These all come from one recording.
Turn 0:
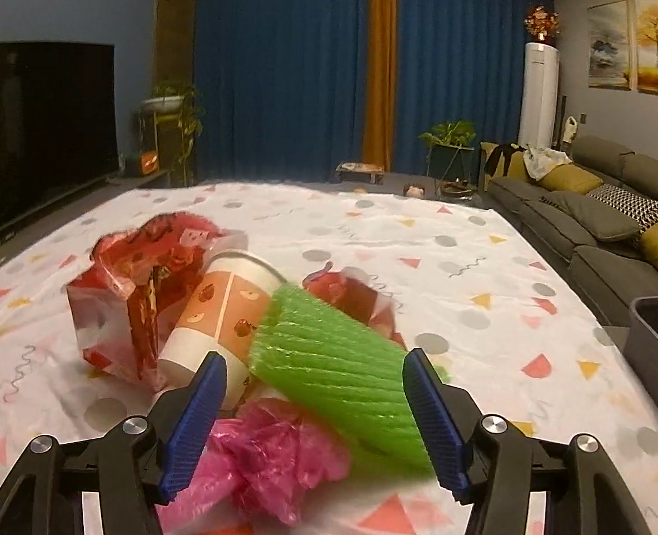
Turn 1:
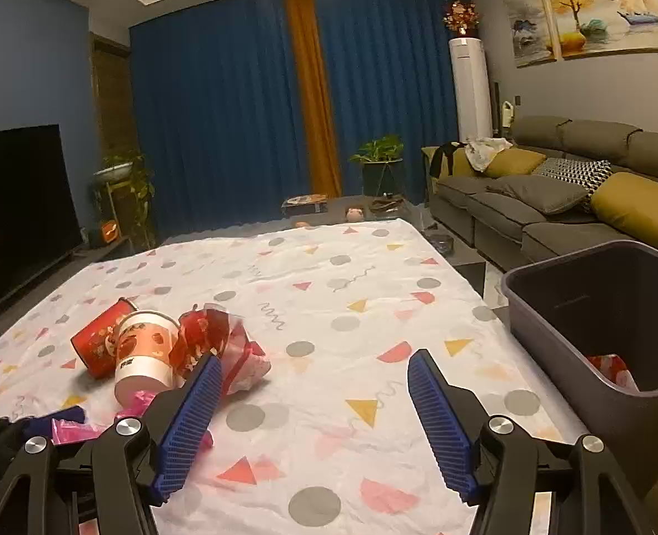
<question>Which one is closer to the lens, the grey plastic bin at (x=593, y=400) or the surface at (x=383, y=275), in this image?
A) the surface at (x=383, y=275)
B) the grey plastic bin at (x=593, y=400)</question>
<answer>B</answer>
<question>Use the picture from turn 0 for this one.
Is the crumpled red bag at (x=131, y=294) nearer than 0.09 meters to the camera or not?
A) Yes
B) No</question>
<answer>B</answer>
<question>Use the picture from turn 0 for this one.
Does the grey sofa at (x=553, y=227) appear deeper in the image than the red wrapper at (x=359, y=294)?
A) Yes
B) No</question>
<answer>A</answer>
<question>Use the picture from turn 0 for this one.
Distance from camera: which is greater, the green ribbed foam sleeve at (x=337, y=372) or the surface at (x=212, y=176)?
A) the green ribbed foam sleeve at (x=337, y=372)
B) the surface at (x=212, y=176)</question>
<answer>B</answer>
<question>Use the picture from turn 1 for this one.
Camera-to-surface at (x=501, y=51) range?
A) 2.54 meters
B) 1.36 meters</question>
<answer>A</answer>
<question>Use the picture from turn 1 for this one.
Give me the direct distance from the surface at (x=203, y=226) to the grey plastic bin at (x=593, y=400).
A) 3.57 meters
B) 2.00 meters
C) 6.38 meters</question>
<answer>A</answer>
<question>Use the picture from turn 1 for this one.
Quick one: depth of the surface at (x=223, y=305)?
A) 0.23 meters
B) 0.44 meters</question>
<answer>B</answer>
